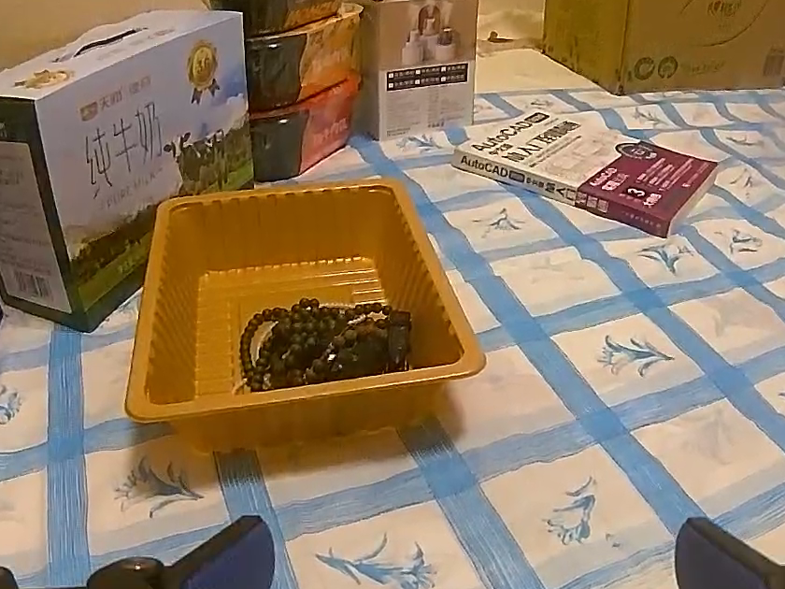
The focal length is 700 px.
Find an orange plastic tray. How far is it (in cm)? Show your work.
Location: (184, 362)
Endpoints: (135, 332), (457, 296)
Size in pixels = √((457 - 135)² + (332 - 296)²) = 324 px
True size ≈ 21.6 cm
Distance from the camera = focal length · true size / size in pixels = 700 · 21.6 / 324 = 46.7 cm
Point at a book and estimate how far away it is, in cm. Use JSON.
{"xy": [588, 175], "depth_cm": 73.3}
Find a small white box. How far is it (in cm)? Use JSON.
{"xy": [422, 53], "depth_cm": 79.1}
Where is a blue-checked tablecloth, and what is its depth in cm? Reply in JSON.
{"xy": [728, 362], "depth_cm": 52.2}
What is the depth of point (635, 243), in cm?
66.4
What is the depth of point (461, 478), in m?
0.420
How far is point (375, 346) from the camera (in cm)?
44.5
